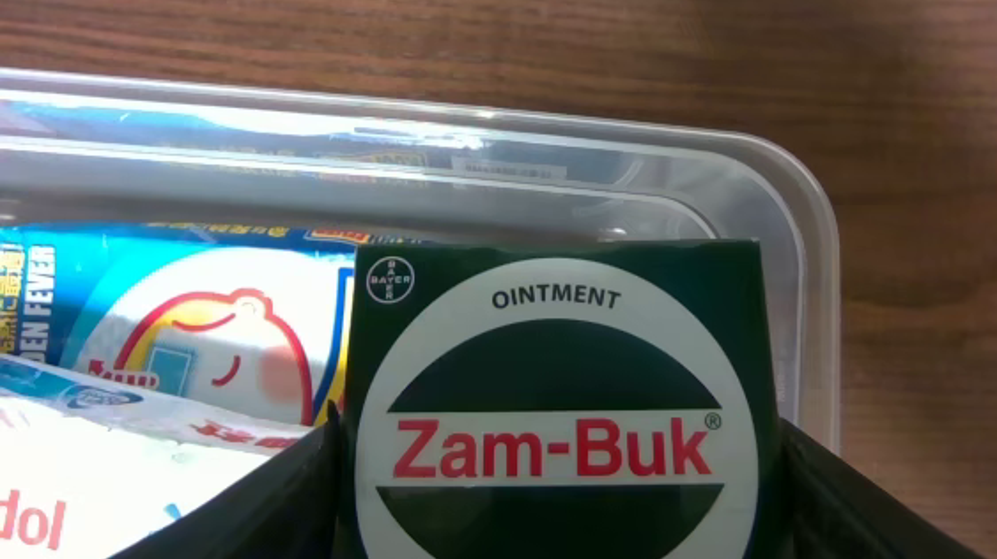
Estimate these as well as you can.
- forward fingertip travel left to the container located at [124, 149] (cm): 11.3
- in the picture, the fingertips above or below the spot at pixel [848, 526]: above
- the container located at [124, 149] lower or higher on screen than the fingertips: higher
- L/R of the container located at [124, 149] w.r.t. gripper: left
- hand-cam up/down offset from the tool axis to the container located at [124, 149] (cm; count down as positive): -2.4
